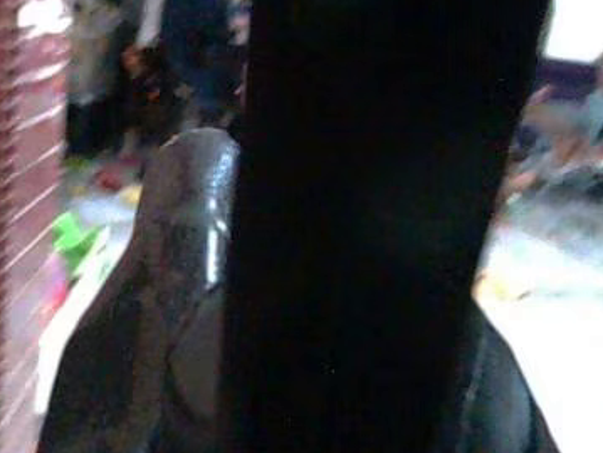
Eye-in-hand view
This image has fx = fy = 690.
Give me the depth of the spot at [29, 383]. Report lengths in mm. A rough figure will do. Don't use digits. seven hundred seventy-nine millimetres
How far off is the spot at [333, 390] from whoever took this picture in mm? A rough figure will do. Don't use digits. fifty-eight millimetres
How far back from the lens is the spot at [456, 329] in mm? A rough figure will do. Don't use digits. fifty-seven millimetres
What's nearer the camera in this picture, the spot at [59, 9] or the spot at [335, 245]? the spot at [335, 245]
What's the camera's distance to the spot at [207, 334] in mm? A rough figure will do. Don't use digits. sixty-four millimetres
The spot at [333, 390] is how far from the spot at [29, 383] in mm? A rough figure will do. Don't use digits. eight hundred three millimetres
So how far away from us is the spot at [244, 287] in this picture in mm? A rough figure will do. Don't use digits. fifty-seven millimetres
